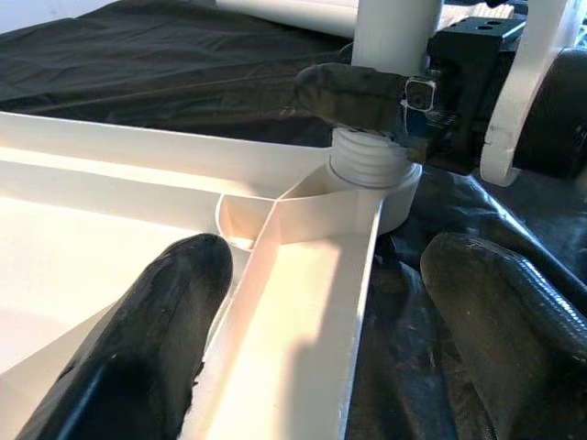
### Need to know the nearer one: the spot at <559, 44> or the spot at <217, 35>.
The spot at <559, 44>.

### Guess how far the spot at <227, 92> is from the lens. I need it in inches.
13.9 inches.

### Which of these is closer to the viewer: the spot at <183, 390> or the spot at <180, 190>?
The spot at <183, 390>.

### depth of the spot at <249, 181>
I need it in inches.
9.4 inches.

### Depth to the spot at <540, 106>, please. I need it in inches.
5.3 inches.

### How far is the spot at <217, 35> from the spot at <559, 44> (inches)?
16.8 inches.

